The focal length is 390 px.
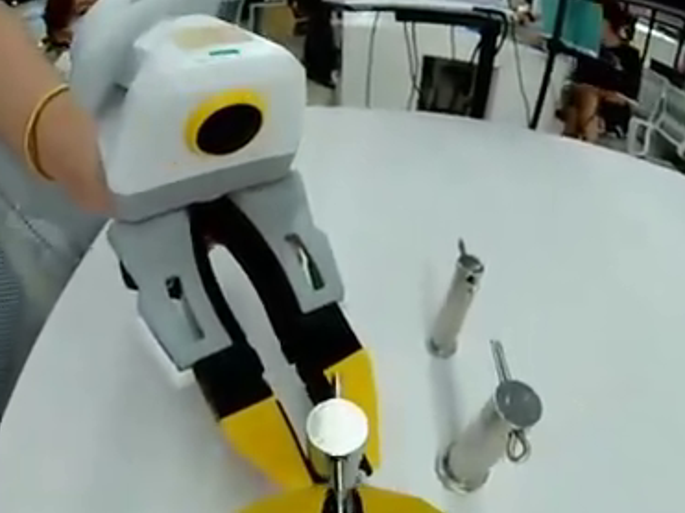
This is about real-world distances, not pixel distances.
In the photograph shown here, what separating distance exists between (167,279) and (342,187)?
24.1cm

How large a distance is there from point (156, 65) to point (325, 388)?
127mm

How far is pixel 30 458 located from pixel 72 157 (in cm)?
16.3

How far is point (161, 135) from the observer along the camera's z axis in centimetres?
10.6

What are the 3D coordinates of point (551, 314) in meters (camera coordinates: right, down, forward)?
(0.146, 0.036, 0.244)

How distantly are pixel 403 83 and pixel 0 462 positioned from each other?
2152 millimetres

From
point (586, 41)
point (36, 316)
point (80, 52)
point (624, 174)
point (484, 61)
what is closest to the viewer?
point (80, 52)

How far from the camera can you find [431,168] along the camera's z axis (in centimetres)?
39.9

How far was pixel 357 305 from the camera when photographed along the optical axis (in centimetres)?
24.0

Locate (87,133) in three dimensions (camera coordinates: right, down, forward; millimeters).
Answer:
(-123, -66, 157)

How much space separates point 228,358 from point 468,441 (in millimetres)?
100

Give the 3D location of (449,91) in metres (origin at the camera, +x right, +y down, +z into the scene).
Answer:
(0.650, -1.020, 2.177)

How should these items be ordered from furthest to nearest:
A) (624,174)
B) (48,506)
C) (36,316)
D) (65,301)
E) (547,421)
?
1. (624,174)
2. (36,316)
3. (65,301)
4. (547,421)
5. (48,506)

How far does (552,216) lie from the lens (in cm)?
34.8

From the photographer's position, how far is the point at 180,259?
0.137m

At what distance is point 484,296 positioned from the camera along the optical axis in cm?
25.4

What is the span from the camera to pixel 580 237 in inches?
12.82

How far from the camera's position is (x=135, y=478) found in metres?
0.144

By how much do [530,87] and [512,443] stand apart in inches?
83.39

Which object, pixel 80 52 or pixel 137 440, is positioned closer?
pixel 80 52

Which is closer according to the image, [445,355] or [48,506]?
[48,506]

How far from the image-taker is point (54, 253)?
10.83 inches

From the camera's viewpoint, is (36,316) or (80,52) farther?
(36,316)
